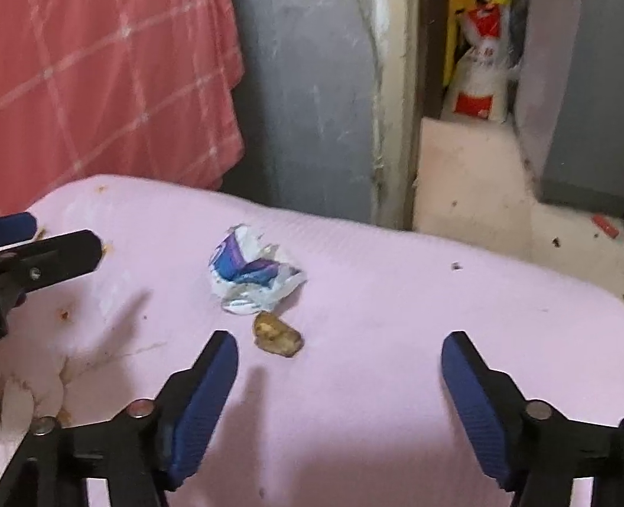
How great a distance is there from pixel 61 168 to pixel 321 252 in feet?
0.975

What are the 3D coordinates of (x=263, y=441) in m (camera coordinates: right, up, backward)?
(-0.018, -0.068, -0.118)

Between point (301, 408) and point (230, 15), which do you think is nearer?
point (301, 408)

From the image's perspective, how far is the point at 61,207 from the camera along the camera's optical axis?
22.7 centimetres

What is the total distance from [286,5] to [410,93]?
0.246 m

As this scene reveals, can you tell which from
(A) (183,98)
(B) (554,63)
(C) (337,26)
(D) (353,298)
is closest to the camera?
(D) (353,298)

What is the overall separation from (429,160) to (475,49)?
51.1cm

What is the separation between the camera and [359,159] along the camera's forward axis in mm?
624

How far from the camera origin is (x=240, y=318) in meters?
0.159

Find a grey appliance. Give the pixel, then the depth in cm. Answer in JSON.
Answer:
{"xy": [621, 65], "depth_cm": 52.5}

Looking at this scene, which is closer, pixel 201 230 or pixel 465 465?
pixel 465 465

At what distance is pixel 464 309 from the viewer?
0.147 metres

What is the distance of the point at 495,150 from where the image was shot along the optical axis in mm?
1104

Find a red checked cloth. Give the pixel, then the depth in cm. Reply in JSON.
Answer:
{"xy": [61, 65], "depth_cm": 24.9}

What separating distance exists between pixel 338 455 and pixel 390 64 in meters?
0.527

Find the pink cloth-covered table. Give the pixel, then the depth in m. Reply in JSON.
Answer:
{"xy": [397, 295], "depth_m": 0.158}

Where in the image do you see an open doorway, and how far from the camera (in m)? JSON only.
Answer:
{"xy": [463, 166], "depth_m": 1.064}

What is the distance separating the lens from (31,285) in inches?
4.23

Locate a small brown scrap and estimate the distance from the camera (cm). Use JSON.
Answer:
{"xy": [276, 334], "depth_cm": 14.2}

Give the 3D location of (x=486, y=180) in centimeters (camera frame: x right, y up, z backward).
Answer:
(53.0, 22.2, -100.5)

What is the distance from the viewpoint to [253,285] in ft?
0.524

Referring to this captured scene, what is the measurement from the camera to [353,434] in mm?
116
